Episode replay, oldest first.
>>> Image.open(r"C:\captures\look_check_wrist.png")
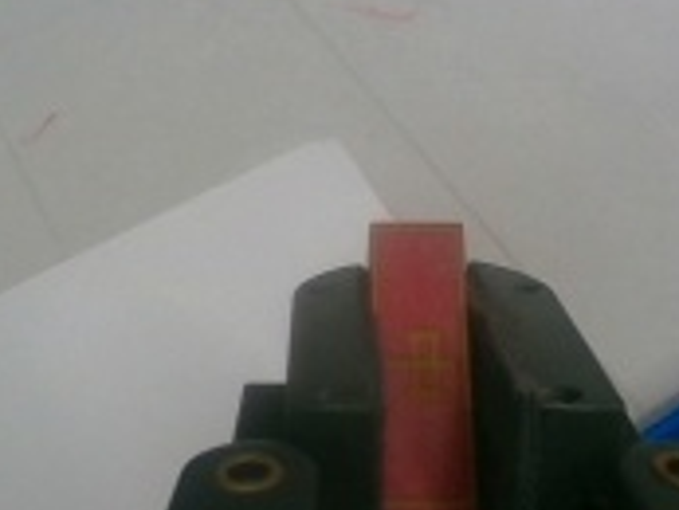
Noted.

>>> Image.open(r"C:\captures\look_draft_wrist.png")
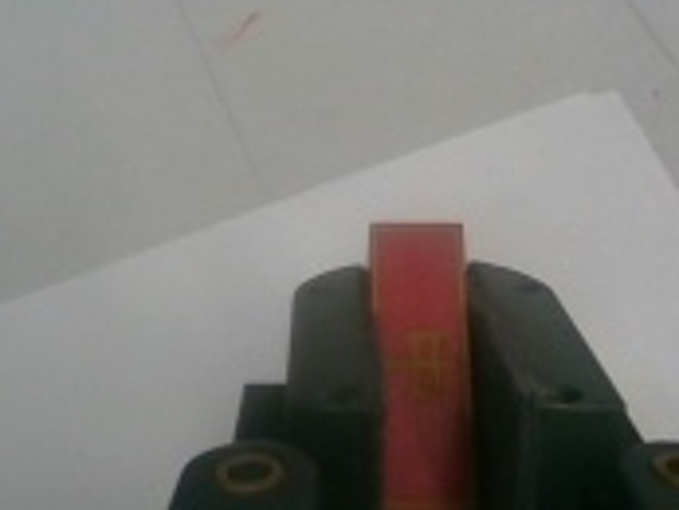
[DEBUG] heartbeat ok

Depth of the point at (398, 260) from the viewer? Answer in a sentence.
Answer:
In this image, the depth of the point at (398, 260) is roughly 0.102 meters.
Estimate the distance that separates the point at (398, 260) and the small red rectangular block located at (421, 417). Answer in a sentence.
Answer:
In the real scene, the point at (398, 260) and the small red rectangular block located at (421, 417) are separated by 0.020 meters, point to point.
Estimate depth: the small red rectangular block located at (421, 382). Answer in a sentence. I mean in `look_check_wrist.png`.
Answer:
The distance from the camera to the small red rectangular block located at (421, 382) comes out to 0.093 meters.
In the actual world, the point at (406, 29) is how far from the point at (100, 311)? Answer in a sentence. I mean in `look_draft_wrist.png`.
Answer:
The distance of the point at (406, 29) from the point at (100, 311) is about 0.091 meters.
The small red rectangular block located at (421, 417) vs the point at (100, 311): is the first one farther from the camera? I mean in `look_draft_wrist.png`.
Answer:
no
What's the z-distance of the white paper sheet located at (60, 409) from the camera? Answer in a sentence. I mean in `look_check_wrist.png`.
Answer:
Along the camera's viewing axis, the white paper sheet located at (60, 409) is 0.192 meters out.
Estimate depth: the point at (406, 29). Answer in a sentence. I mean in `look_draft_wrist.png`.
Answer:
In camera coordinates, the point at (406, 29) has a depth of 0.192 meters.
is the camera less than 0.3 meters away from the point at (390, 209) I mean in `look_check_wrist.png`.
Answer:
yes
